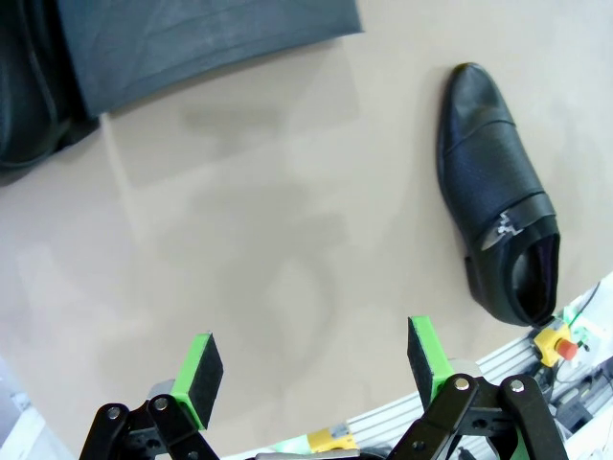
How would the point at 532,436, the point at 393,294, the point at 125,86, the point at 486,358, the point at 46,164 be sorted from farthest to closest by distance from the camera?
the point at 486,358 > the point at 393,294 > the point at 46,164 > the point at 125,86 > the point at 532,436

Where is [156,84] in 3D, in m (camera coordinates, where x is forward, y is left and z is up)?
(0.214, 0.107, 0.106)

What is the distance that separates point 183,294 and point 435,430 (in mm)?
282

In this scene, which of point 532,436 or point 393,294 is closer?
point 532,436

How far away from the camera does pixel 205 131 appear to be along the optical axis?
28.5 cm

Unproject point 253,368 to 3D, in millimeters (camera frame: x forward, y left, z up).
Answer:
(344, 57, -139)

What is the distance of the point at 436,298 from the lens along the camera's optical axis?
0.37m

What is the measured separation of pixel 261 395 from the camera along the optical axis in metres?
0.35

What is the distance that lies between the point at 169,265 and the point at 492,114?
34.0cm

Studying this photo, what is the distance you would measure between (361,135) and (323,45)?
0.09m

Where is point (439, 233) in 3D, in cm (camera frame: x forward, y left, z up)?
(34.9, -13.8, 0.2)

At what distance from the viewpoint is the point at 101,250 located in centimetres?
28.8

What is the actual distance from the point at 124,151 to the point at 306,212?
0.18 metres

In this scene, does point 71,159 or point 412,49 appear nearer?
point 71,159

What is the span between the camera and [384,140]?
316mm

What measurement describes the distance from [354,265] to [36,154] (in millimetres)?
287

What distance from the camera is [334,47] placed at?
28.7cm

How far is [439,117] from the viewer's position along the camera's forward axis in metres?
0.32

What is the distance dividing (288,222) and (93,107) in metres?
0.19

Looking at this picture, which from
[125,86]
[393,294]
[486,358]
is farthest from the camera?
[486,358]

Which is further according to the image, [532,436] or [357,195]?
[357,195]

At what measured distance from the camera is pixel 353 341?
14.12 inches

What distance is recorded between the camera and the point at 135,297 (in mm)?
304
